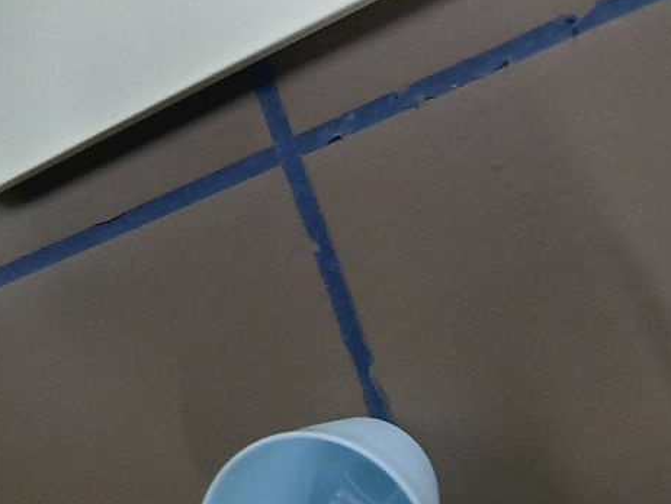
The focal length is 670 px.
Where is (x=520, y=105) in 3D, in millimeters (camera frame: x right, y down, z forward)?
(74, -59, 274)

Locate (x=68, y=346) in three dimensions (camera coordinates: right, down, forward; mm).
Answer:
(-130, 46, 320)

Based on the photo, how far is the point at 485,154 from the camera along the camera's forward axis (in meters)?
0.276

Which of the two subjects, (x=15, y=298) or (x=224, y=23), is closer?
(x=224, y=23)

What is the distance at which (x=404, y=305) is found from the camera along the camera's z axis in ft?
0.923

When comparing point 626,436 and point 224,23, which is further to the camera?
point 224,23

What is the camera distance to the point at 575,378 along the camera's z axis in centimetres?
26.4

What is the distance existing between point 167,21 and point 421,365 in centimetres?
19.7

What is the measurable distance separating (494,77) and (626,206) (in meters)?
0.072

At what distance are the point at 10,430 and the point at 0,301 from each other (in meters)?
0.065

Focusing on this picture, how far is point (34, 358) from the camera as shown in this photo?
325 mm

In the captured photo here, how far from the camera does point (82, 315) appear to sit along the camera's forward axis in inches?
12.56

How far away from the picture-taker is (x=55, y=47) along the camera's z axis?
32.9cm

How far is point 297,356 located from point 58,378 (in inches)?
4.83

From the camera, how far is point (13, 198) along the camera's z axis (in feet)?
1.091

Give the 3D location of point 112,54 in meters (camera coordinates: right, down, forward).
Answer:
(-0.108, -0.096, 0.320)

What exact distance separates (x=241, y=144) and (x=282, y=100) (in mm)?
27

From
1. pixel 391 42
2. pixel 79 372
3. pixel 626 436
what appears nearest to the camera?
pixel 626 436

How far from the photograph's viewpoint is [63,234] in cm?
32.4

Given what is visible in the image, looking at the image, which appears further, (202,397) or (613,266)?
(202,397)

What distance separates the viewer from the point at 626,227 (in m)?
0.262

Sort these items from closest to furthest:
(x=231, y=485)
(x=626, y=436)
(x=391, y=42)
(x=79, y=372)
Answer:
(x=231, y=485) → (x=626, y=436) → (x=391, y=42) → (x=79, y=372)

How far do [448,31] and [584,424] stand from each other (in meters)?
0.166
